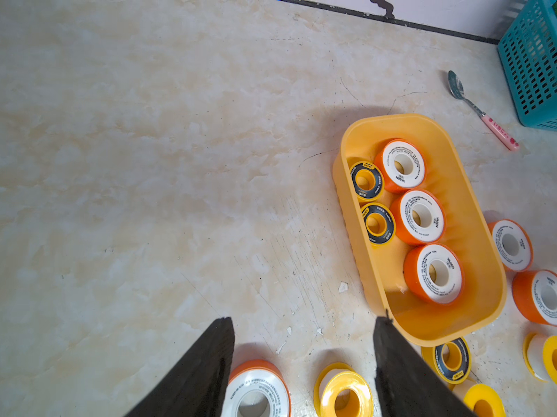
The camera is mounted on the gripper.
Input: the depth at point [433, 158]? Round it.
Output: 0.31 meters.
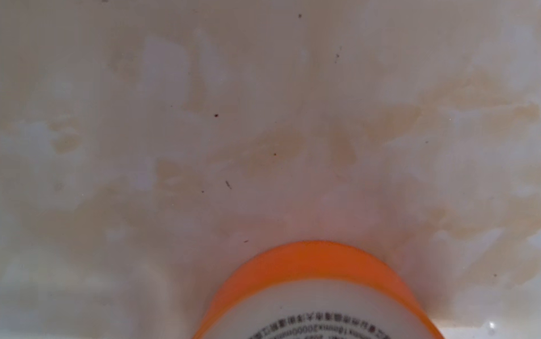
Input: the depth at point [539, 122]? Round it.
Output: 0.09 meters.
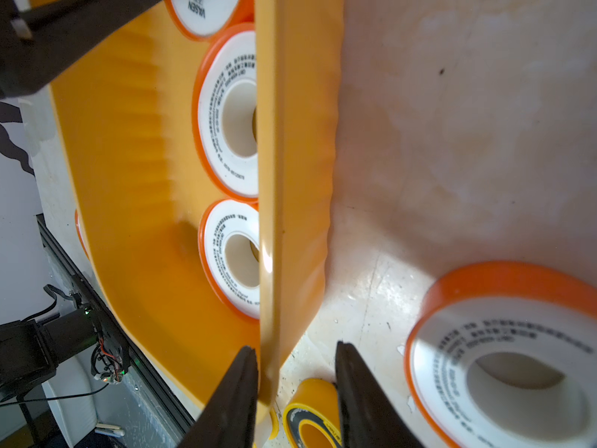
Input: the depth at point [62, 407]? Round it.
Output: 0.57 meters.
